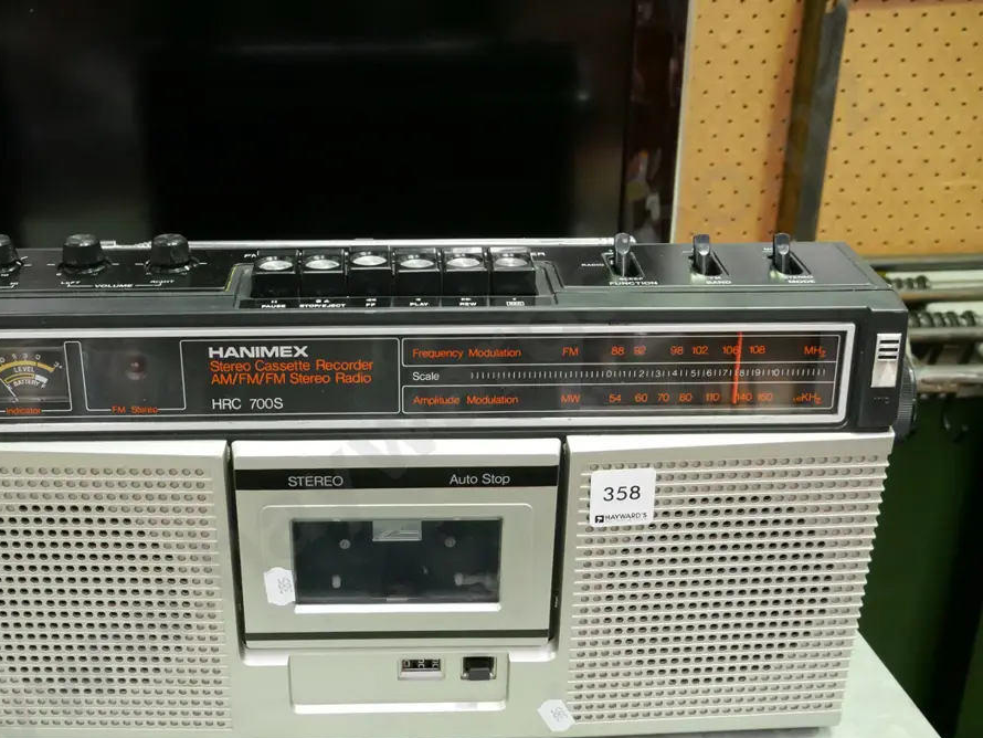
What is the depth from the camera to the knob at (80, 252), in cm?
53.0
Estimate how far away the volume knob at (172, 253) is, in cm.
53.1
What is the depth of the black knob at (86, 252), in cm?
53.0
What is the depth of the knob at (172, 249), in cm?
53.1
